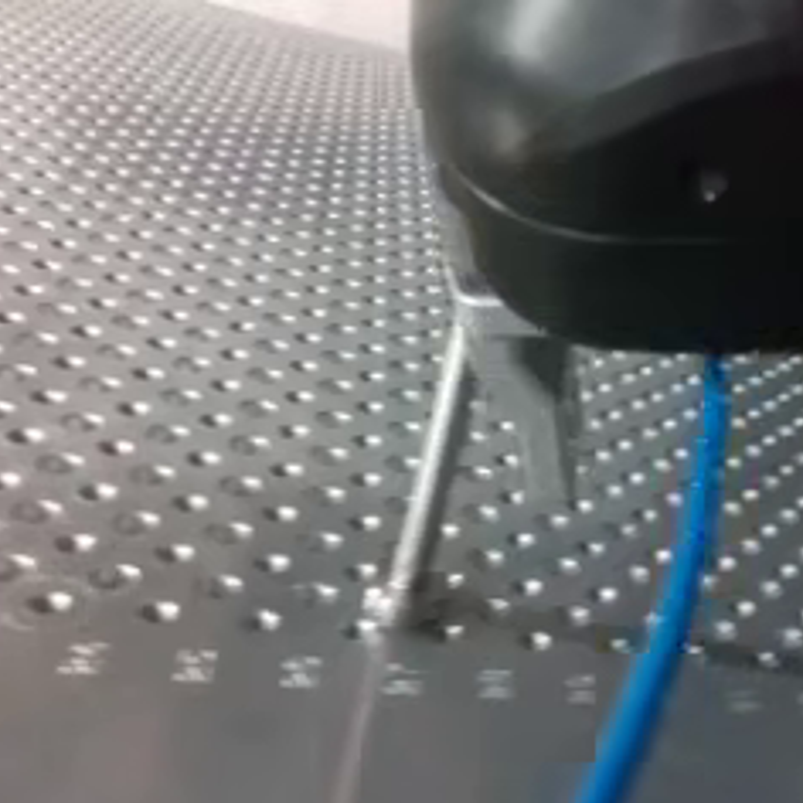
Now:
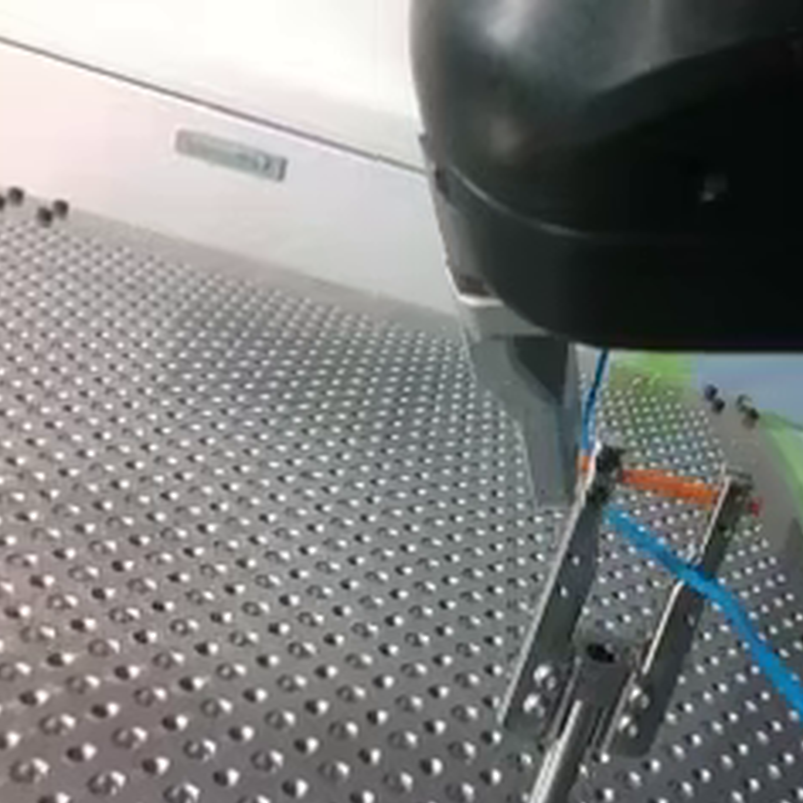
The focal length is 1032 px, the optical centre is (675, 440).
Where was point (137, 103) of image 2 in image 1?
out of view
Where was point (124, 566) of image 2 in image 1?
[11, 212]
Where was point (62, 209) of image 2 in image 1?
out of view
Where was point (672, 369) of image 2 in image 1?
hidden
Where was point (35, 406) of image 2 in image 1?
out of view
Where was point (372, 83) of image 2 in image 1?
out of view
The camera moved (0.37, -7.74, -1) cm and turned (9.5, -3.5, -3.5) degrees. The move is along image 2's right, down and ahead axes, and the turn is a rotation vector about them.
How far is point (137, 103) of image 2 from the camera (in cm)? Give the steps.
In image 1: out of view, so can't triangulate
Estimated depth ≈ 112.9 cm
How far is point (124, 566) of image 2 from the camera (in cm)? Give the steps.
In image 1: (11, 212)
Lens distortion: small
Corrected for the turn = (11, 212) rotated by (-9.5, 3.5, 3.5) degrees = (121, 356)
Parallax in y = 356 − 566 = -210 px
Pixels from centre = 356 − 440 = -84 px
Depth = (focal length × move down − pixels from centre × move ahead) / parallax = (1032 × (-7.74) − (-84) × (-1)) / (-210) = (-7987.68 − 84) / (-210) = -8071.68 / (-210) = 38.4 cm
